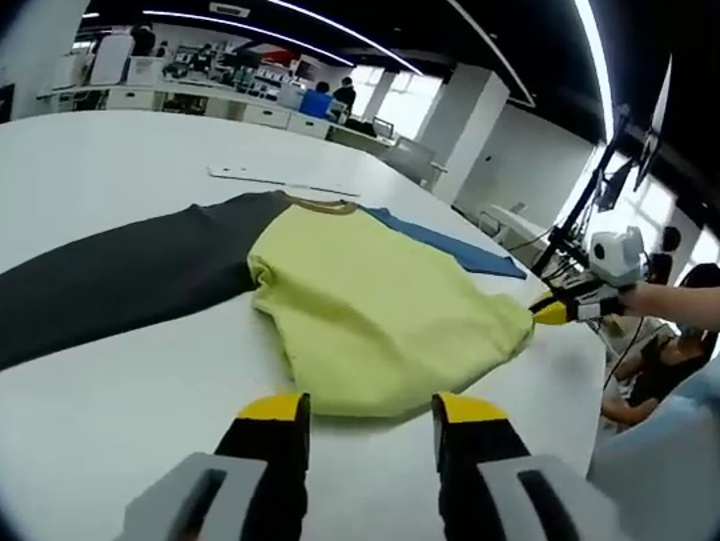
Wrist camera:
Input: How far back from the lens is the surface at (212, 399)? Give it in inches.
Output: 4.9
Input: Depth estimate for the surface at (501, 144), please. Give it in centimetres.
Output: 433.6
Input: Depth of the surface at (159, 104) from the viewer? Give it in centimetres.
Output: 158.5
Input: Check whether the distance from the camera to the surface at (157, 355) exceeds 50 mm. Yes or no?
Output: Yes.
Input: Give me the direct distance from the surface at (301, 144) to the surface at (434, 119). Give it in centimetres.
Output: 412.3
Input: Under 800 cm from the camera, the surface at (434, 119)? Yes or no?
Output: Yes.
